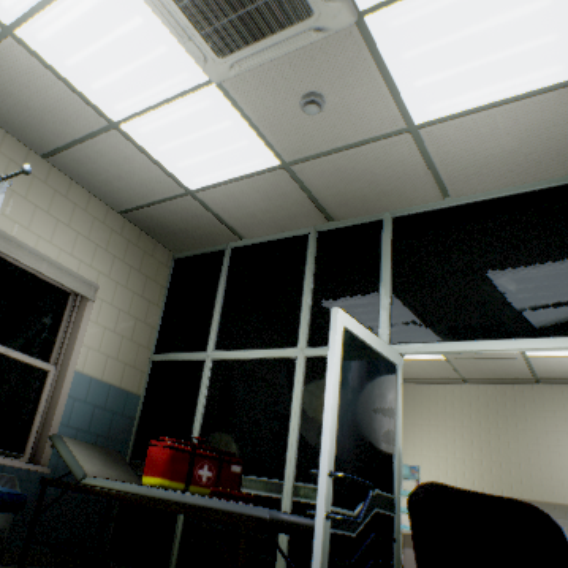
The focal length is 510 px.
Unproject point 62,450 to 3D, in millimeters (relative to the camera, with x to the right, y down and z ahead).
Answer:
(-1759, 1314, 3776)

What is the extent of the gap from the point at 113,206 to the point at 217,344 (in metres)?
1.77

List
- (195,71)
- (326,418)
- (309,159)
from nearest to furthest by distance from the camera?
(326,418) < (195,71) < (309,159)

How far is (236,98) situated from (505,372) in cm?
651

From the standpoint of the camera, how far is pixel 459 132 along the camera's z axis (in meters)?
3.73

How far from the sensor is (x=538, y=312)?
3778mm

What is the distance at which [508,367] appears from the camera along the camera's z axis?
26.6 ft

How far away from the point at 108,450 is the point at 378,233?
10.1ft

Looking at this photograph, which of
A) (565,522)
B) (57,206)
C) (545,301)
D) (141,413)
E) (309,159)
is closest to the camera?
(545,301)

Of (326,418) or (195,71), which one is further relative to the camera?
(195,71)

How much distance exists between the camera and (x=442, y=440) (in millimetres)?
8880

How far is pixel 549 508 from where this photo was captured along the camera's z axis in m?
7.89

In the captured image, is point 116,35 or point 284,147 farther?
point 284,147

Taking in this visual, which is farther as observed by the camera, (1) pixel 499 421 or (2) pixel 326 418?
(1) pixel 499 421

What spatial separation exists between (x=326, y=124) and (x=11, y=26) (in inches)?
88.6

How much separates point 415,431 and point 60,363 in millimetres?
6563

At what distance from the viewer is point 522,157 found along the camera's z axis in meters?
3.92

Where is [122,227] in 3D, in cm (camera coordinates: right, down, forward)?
(-174, -61, 516)

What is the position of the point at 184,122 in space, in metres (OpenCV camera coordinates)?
(-0.78, -1.24, 3.80)

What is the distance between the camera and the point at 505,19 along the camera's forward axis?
2.94 metres

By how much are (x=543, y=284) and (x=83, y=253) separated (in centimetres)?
380

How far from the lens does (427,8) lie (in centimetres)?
288

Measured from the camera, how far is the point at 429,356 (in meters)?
8.08
